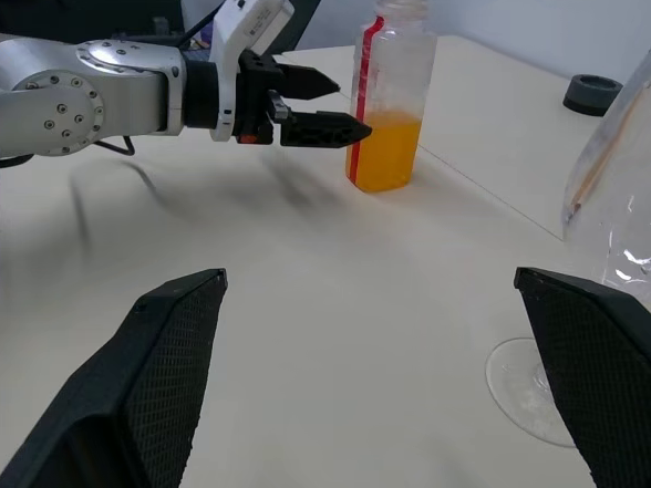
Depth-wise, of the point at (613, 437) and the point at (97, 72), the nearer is the point at (613, 437).
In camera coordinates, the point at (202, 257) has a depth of 0.31 metres.
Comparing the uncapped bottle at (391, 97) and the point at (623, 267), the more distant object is the uncapped bottle at (391, 97).
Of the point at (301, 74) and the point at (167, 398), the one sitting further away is the point at (301, 74).
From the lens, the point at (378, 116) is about 0.35 metres away.
